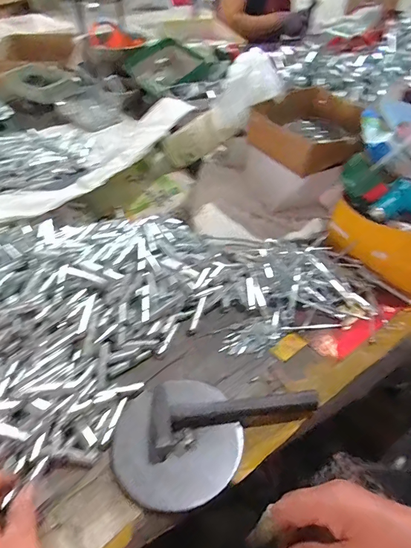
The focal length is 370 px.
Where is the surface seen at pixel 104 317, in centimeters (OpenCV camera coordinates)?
(-12.3, 5.3, 45.5)

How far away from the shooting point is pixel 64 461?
36.2 cm

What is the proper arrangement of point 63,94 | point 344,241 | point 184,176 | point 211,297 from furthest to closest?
point 63,94, point 184,176, point 344,241, point 211,297

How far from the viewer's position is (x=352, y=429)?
799 mm

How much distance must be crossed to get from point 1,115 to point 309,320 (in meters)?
0.938

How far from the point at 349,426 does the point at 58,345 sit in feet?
2.155

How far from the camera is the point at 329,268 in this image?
1.790 feet

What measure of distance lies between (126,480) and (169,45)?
1210 mm

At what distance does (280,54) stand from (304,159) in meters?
0.641

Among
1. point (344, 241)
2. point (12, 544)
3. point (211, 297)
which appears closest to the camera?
point (12, 544)

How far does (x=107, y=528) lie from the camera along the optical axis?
0.327 meters

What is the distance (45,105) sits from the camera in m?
1.009

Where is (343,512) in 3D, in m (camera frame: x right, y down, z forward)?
(0.113, 0.194, 0.304)

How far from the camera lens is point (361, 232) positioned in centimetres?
54.2

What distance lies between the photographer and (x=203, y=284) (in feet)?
1.759

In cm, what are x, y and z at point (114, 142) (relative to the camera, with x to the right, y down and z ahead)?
(-21.3, -30.8, 87.2)

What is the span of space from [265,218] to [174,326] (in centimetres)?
30.8

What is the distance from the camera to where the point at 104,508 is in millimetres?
338

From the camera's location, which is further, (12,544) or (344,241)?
(344,241)

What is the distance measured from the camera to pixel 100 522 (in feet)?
1.084

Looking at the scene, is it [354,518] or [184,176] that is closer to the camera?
[354,518]

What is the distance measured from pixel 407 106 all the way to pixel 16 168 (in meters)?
0.779

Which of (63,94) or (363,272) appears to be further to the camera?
(63,94)
